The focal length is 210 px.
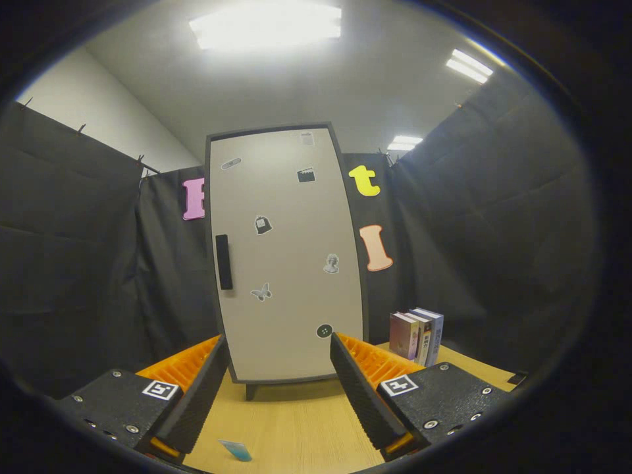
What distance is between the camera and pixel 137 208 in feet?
3.061

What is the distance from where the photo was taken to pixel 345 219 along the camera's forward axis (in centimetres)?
48.1

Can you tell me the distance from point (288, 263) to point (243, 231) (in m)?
0.129

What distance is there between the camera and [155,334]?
80.2cm

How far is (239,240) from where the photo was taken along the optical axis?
443mm

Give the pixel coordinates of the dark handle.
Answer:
(224, 262)

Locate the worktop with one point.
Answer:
(282, 421)

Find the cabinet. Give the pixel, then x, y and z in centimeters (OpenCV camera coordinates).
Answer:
[286, 257], at (-6.3, 4.9, 45.0)

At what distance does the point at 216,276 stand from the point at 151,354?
970 mm

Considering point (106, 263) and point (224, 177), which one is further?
point (106, 263)

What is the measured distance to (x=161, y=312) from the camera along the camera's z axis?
2.916 feet

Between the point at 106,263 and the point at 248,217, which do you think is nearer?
the point at 248,217

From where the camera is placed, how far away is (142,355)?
0.644 m

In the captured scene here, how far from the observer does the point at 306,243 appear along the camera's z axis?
460 mm

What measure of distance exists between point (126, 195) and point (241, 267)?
107.8 cm

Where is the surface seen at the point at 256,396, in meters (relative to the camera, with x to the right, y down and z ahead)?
(-0.130, 0.483, 0.381)

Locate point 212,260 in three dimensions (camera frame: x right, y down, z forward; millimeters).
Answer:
(-228, 60, 428)

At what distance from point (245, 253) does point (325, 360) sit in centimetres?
34.5

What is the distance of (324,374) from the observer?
41.1 cm

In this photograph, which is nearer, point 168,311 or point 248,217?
point 248,217
